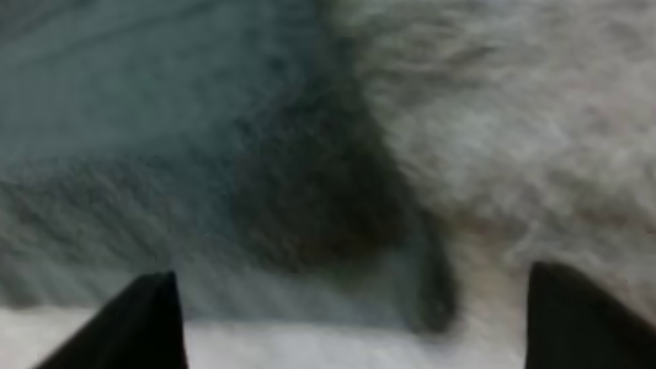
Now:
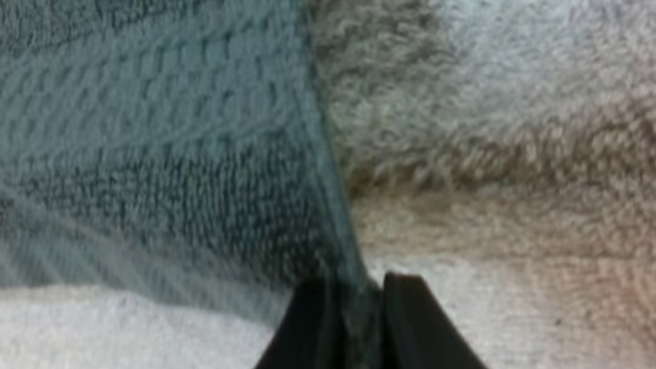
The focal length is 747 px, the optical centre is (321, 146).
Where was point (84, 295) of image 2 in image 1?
hidden
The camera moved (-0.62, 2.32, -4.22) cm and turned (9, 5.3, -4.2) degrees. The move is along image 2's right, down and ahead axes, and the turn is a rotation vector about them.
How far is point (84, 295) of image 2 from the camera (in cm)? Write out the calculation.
In image 1: hidden, so can't triangulate
Depth ≈ 18.4 cm
